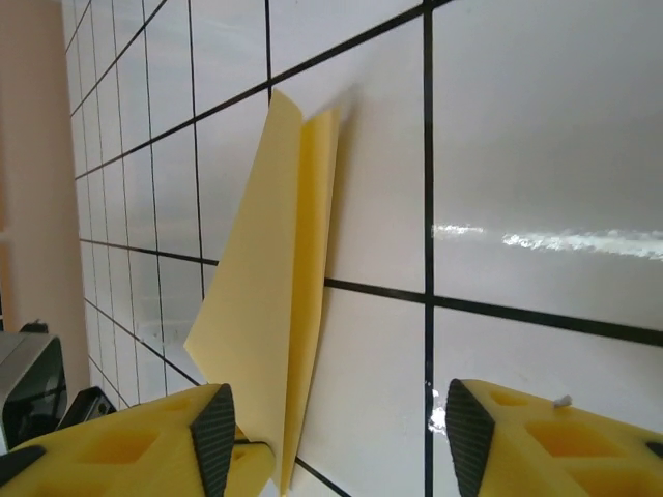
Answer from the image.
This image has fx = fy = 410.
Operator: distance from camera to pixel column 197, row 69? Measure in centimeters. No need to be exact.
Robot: About 28 cm.
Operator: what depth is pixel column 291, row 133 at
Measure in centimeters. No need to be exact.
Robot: About 17 cm.
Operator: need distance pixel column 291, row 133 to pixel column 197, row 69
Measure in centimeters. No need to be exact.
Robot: About 15 cm.
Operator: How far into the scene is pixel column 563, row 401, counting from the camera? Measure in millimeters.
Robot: About 113 mm.
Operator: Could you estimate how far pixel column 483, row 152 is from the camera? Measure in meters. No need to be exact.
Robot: About 0.13 m.
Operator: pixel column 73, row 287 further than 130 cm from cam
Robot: Nope.
